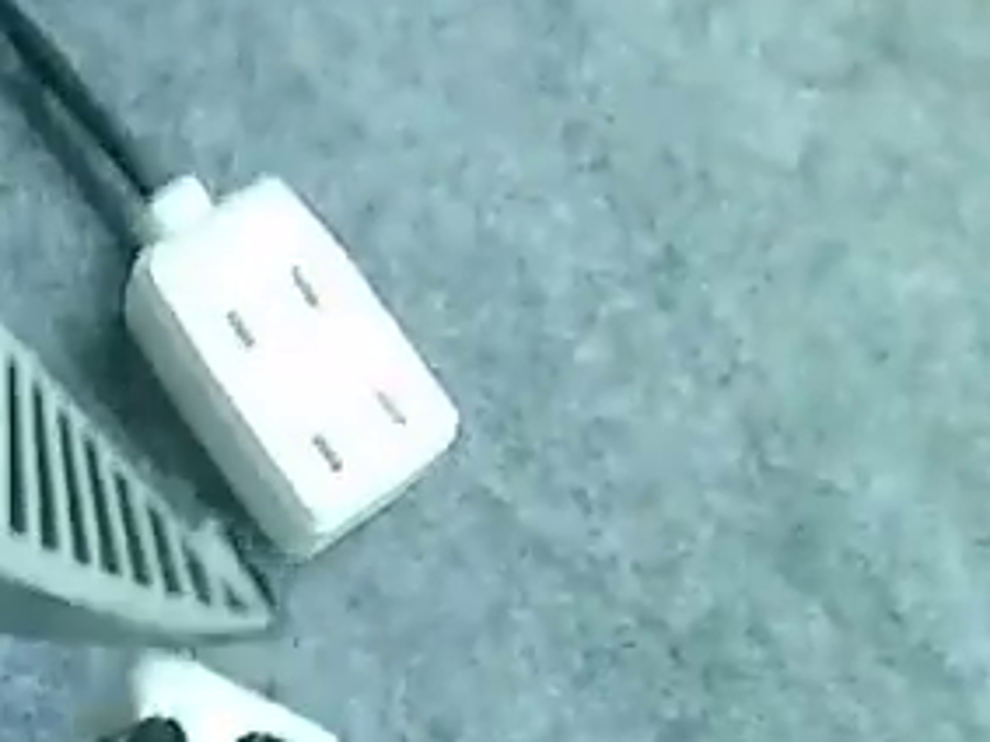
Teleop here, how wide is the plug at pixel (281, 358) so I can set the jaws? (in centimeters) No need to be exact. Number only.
3
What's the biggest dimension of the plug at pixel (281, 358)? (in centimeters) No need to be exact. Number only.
6
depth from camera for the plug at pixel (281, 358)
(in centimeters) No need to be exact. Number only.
23
